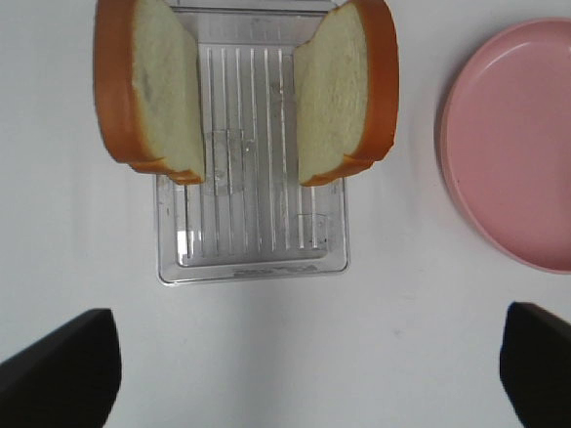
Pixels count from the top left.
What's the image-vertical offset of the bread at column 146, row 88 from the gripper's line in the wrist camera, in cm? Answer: 4.4 centimeters up
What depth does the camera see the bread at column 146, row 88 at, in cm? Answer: about 25.2 centimeters
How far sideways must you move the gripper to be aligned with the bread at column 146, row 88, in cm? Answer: 8.3 centimeters to the left
